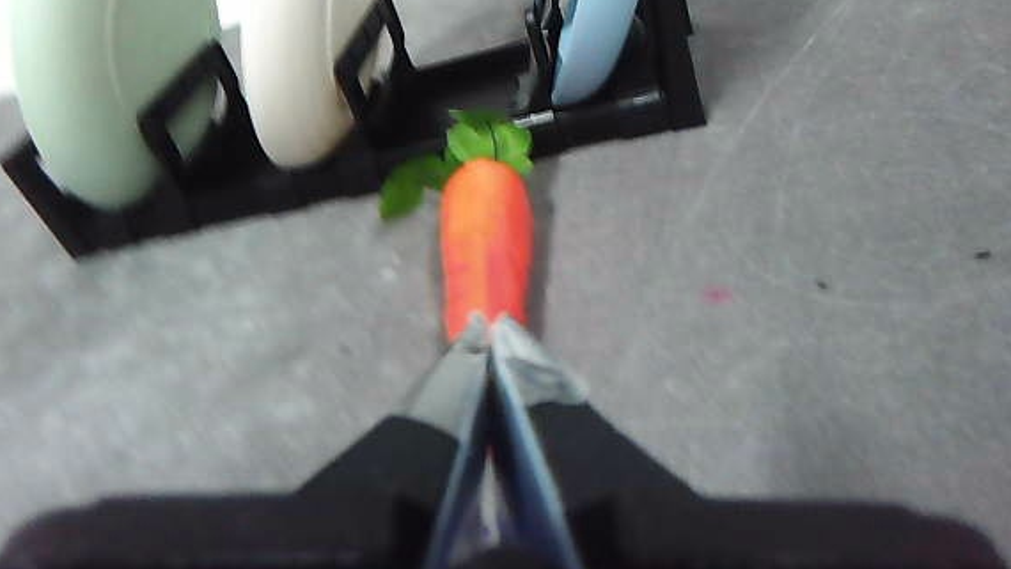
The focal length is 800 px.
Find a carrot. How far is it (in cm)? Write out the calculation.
Pixel: (486, 211)
Opposite edges: (442, 249), (531, 249)
Apparent size = 531 - 442 = 89 px
Physical size ≈ 3.7 cm
Distance = focal length × physical size / apparent size = 800 × 3.7 / 89 = 33.3 cm
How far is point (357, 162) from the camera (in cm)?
44.1
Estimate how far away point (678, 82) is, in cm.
38.5
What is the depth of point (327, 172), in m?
0.449
